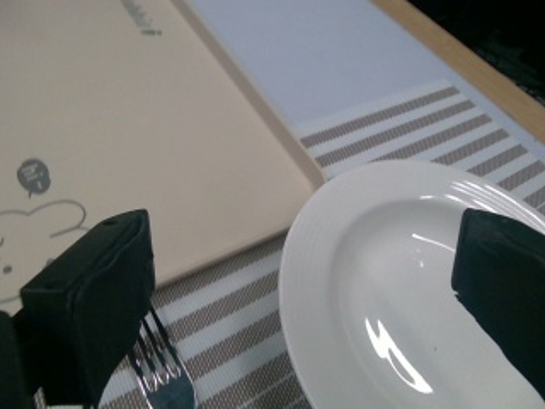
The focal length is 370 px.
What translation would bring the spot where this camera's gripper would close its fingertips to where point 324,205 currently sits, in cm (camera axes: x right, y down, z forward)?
(2.5, -0.6, 12.4)

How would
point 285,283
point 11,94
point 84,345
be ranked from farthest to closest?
point 11,94, point 285,283, point 84,345

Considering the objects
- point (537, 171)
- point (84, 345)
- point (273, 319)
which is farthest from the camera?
point (537, 171)

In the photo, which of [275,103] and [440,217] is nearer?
[440,217]

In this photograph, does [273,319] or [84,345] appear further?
[273,319]

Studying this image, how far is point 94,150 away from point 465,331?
280 mm

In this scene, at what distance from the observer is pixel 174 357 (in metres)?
0.199

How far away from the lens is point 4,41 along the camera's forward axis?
0.327 metres

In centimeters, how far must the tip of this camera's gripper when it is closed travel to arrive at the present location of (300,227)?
11.0

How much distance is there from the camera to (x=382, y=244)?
9.91 inches

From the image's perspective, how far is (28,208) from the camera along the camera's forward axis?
23.4 cm

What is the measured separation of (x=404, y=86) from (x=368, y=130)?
9.2 cm

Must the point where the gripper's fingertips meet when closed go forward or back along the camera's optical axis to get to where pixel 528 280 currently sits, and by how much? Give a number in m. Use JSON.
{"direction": "back", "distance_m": 0.041}

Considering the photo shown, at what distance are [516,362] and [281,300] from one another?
0.126m

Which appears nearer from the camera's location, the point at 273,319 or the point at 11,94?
the point at 273,319

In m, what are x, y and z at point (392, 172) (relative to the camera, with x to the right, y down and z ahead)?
(0.085, -0.022, 0.263)

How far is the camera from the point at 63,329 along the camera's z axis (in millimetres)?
60

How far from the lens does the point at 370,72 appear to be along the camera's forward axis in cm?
39.3

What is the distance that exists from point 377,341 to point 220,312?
0.306 ft

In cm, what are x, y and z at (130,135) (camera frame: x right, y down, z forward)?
(-11.0, -5.3, 28.5)

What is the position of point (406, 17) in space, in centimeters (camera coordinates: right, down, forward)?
(18.6, -25.9, 51.3)

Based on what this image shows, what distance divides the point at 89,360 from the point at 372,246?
0.208 meters

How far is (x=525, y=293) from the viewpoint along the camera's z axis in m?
0.072

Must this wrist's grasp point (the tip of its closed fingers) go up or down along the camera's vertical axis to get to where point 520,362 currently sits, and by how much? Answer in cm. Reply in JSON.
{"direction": "down", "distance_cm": 2.5}

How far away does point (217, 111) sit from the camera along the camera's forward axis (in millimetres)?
317

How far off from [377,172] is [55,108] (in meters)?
0.251

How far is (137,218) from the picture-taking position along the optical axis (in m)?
0.088
